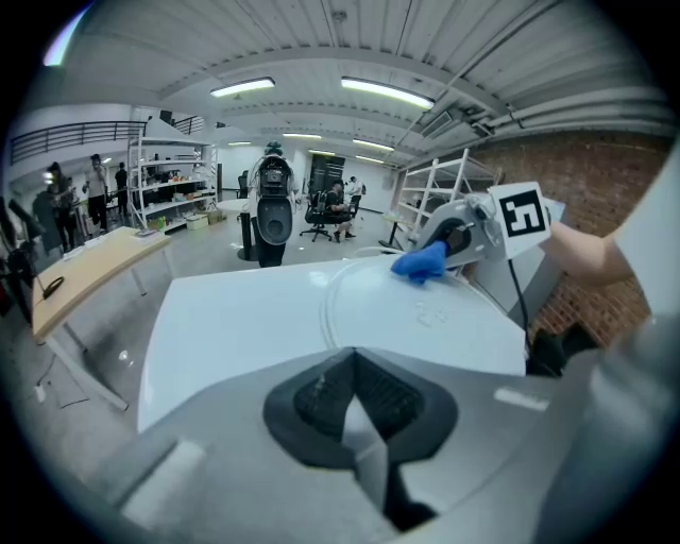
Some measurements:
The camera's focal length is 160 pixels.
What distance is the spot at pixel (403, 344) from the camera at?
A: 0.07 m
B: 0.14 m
B
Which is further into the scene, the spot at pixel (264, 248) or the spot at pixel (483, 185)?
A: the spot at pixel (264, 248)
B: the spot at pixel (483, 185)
B
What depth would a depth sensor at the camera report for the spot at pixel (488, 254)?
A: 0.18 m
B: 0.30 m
A
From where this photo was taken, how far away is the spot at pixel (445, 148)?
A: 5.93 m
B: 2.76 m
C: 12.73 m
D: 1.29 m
B
